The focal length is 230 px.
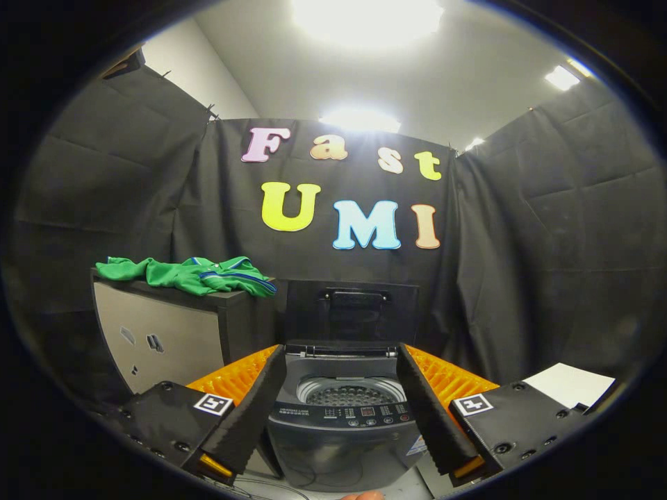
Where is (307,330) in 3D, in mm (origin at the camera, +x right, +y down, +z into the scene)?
(-69, 236, 545)

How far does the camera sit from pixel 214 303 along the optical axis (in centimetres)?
28.7

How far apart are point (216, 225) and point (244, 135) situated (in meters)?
0.700

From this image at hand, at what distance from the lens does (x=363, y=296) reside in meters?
0.555

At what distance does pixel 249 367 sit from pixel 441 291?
131.6cm

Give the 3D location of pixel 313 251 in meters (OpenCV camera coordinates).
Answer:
(-0.104, 0.006, 1.150)

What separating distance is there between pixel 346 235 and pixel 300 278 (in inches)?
13.53

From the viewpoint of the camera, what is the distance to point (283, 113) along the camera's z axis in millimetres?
2301

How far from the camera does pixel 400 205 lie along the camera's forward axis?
1.245 m

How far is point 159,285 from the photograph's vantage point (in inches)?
10.81

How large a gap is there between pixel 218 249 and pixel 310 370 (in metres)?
0.843

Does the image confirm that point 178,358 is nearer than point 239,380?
No

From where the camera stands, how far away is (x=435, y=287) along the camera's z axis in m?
1.218

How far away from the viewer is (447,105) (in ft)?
6.093

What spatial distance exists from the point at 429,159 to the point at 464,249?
76.7cm

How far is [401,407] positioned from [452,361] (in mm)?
938

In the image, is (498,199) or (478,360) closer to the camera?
(478,360)

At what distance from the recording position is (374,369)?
1.714 feet

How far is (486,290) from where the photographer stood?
3.076 feet

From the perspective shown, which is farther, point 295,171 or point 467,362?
point 295,171

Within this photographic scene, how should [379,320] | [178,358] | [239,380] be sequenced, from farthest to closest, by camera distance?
1. [379,320]
2. [178,358]
3. [239,380]

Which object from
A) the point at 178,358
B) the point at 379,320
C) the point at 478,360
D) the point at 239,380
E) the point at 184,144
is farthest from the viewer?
the point at 184,144

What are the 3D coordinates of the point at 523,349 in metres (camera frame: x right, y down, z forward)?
(0.864, 0.515, 0.662)
